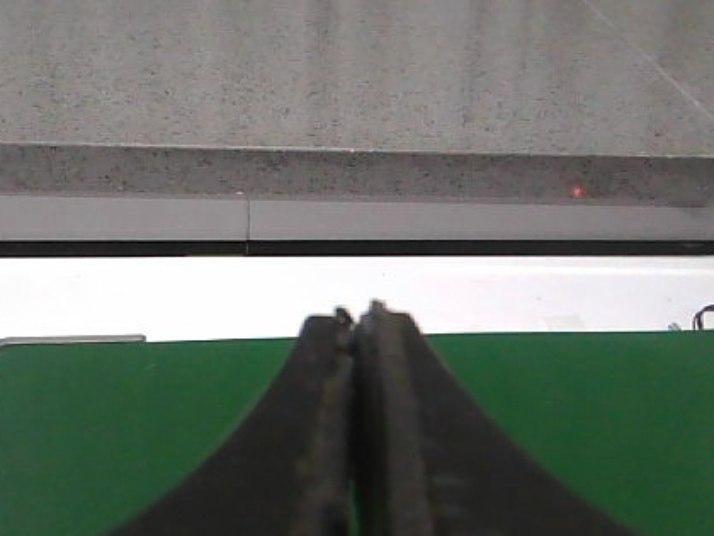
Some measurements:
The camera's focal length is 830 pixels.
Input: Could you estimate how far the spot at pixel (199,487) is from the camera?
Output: 2.9 inches.
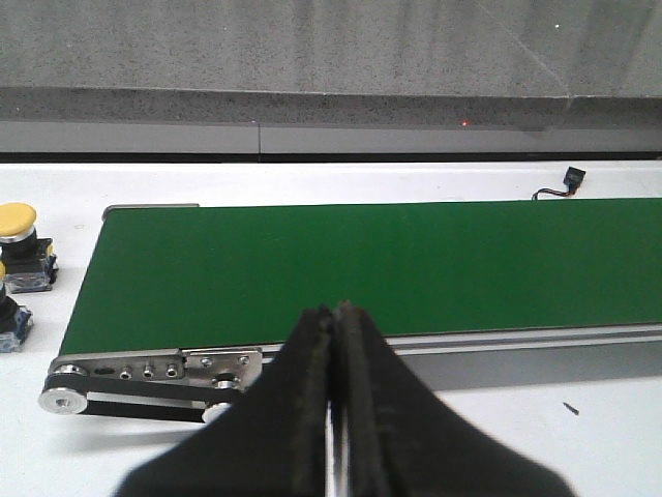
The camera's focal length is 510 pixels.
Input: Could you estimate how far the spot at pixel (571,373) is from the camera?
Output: 16.7 inches.
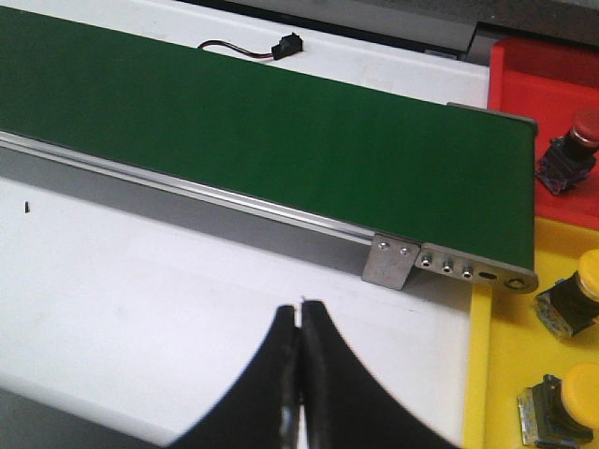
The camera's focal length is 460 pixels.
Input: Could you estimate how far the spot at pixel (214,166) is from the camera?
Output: 14.1 inches.
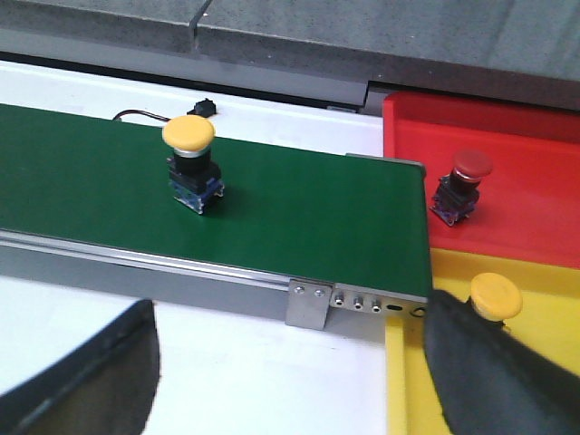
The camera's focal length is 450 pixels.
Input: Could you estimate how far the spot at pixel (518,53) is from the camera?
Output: 21.4 inches.
